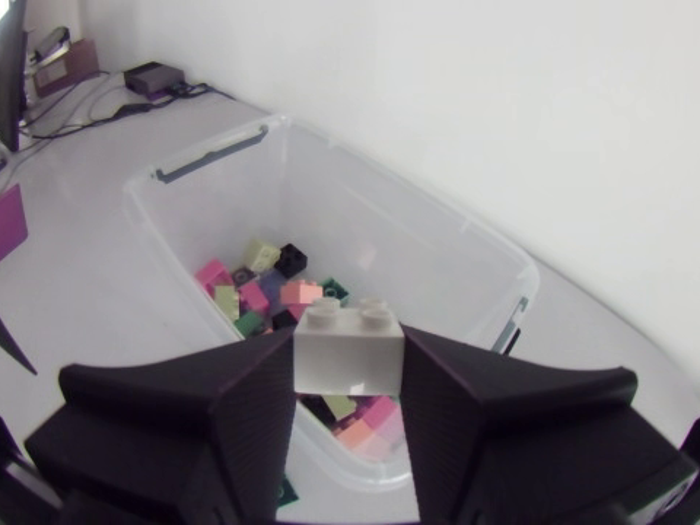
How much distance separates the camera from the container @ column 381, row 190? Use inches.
About 10.6 inches.

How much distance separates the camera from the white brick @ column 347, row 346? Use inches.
About 3.7 inches.

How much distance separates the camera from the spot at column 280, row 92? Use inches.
About 24.5 inches.

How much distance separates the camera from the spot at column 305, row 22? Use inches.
About 18.9 inches.

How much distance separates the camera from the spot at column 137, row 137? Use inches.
About 22.6 inches.

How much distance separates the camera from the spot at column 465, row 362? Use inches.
About 2.5 inches.

